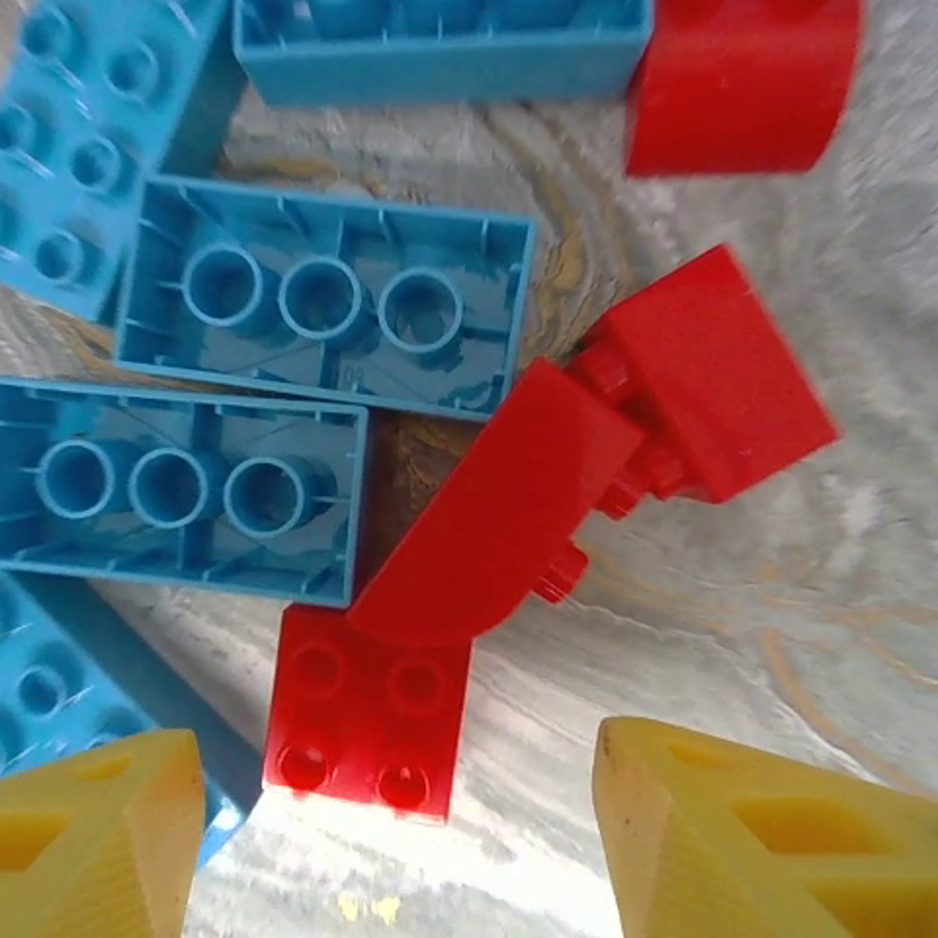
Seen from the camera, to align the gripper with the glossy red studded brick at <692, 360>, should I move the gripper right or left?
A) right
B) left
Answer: A
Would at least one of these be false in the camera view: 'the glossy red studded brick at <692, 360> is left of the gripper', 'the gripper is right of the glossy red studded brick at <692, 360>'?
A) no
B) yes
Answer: B
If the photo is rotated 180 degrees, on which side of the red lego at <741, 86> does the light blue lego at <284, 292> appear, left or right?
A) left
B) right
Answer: B
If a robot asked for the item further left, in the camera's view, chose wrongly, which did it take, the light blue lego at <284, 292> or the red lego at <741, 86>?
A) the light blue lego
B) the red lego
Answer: B
